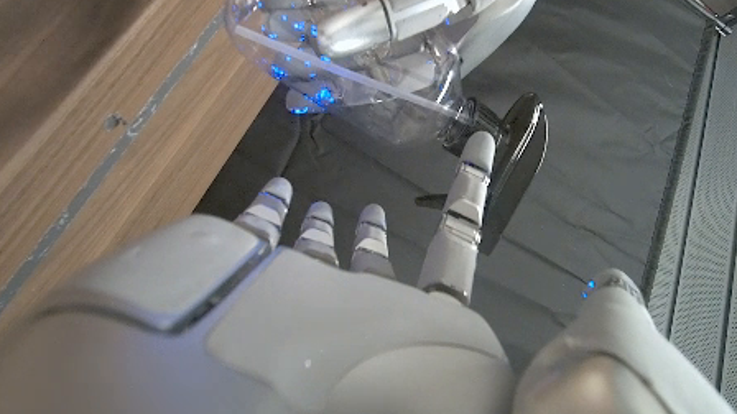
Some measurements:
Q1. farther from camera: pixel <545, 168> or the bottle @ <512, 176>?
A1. Pixel <545, 168>.

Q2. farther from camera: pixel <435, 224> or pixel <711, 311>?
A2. Pixel <711, 311>.

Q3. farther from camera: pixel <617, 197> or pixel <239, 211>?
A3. Pixel <617, 197>.

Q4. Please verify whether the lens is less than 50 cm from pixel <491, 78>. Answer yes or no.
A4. No.

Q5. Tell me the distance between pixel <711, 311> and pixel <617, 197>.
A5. Roughly 80.5 cm.

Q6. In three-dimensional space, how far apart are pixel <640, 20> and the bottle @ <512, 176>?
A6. Roughly 92.3 cm.

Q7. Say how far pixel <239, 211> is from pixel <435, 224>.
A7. Roughly 32.9 cm.

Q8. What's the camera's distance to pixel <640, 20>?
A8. Roughly 80.7 cm.

